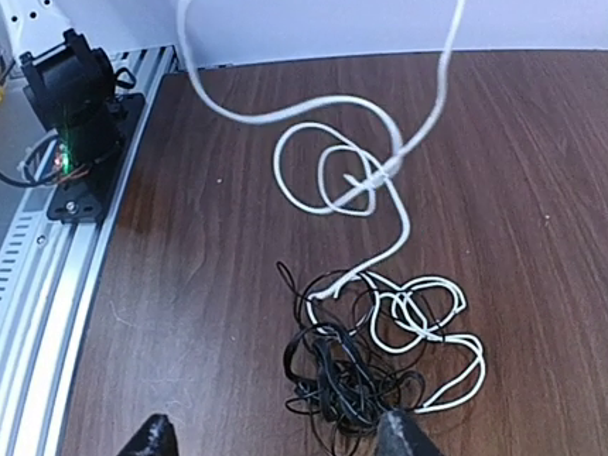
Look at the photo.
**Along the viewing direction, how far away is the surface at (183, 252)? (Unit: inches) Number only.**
16.5

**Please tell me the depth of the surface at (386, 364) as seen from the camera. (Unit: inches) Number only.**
13.5

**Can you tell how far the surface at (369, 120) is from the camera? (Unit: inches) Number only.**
19.8

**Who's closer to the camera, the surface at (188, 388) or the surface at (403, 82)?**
surface at (188, 388)

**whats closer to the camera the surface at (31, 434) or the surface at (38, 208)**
surface at (31, 434)

